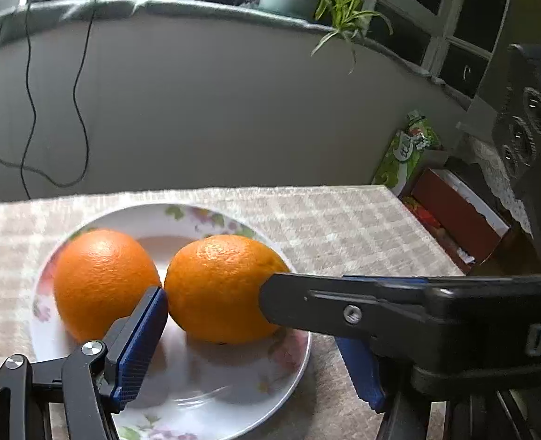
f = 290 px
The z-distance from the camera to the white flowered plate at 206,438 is 10.6cm.
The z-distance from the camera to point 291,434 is 14.1cm.
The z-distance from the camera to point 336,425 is 15.0cm.
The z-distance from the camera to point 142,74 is 41.9cm.
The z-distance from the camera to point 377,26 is 128.4cm.
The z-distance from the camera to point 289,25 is 46.2cm.
